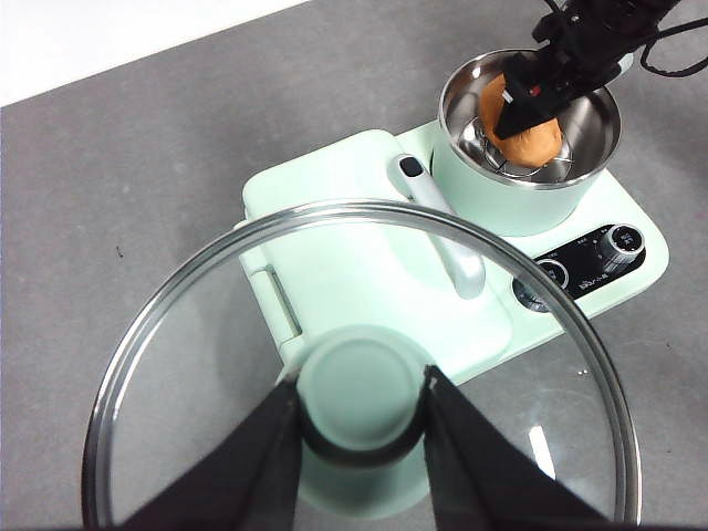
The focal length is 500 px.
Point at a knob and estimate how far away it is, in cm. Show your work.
Pixel: (623, 242)
Edges: (602, 264), (637, 229)
Size in the image = √((637 - 602)² + (264 - 229)²) = 49 px
True size ≈ 4.5 cm
Depth = focal length × true size / size in the image = 500 × 4.5 / 49 = 45.9 cm
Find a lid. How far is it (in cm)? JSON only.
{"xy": [333, 293], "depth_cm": 42.8}
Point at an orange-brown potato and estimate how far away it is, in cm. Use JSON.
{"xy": [534, 146], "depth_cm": 43.9}
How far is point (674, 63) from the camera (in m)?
0.665
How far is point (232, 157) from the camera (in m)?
0.606
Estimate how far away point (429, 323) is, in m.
0.414
